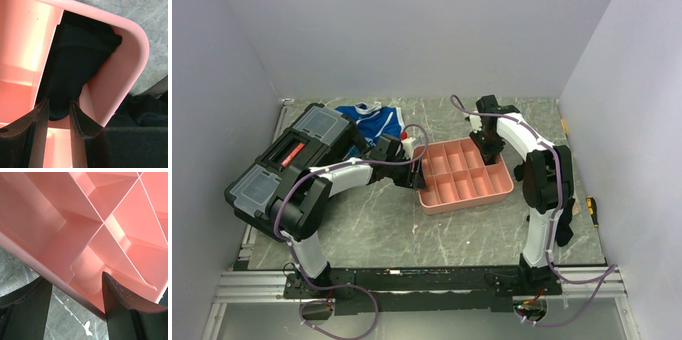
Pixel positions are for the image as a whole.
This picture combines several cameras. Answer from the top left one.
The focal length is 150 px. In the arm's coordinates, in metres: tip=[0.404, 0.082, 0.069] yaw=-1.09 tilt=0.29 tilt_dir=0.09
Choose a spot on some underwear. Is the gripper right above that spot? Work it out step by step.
Underwear: pixel (78, 67)
Where the gripper would land: (58, 100)
Offset right in the image ≈ 0.018 m
Offset up in the image ≈ 0.037 m
Image right, in the arm's axes = (cos(yaw), sin(yaw)) = (cos(-1.09), sin(-1.09)) = (0.462, -0.887)
Image up, in the arm's axes = (-sin(yaw), cos(yaw)) = (0.887, 0.462)
Move = offset right × image right + offset up × image up = 0.018 × (0.462, -0.887) + 0.037 × (0.887, 0.462) = (0.041, 0.001) m
Goal = tip + move = (0.404, 0.082) + (0.041, 0.001) = (0.445, 0.083) m
Length of the move = √(0.041² + 0.001²) = 0.041 m
Lined up (within 0.02 m)? 0.041 ≥ 0.02, so no
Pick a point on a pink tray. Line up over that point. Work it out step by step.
Pink tray: pixel (127, 67)
Where the gripper would land: (58, 100)
Offset right in the image ≈ 0.053 m
Offset up in the image ≈ 0.045 m
Image right, in the arm's axes = (cos(yaw), sin(yaw)) = (cos(-1.09), sin(-1.09)) = (0.462, -0.887)
Image up, in the arm's axes = (-sin(yaw), cos(yaw)) = (0.887, 0.462)
Move = offset right × image right + offset up × image up = 0.053 × (0.462, -0.887) + 0.045 × (0.887, 0.462) = (0.064, -0.026) m
Goal = tip + move = (0.404, 0.082) + (0.064, -0.026) = (0.468, 0.056) m
Length of the move = √(0.064² + (-0.026)²) = 0.069 m
Lined up before moving (within 0.02 m)? 0.069 ≥ 0.02, so no
